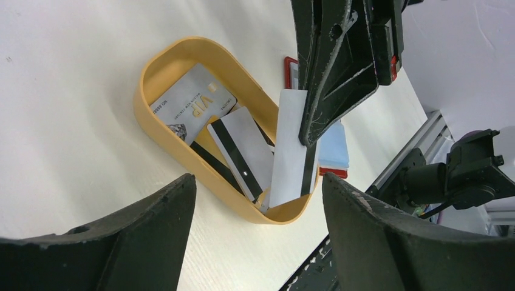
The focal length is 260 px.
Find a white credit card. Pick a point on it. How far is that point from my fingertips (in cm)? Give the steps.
Where the fingertips would meet: at (258, 179), depth ≈ 14.9 cm
White credit card: at (296, 157), depth ≈ 19.5 cm
Forward = object depth - fingertip depth = 19.5 - 14.9 = 4.6 cm
Right of the fingertips ≈ 2.8 cm
Down from the fingertips ≈ -1.0 cm
Straight-line distance = √(forward² + right² + down²) = √(4.6² + 2.8² + (-1.0)²) = 5.5 cm
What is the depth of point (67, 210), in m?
0.18
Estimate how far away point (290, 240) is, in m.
0.29
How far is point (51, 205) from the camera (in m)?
0.18
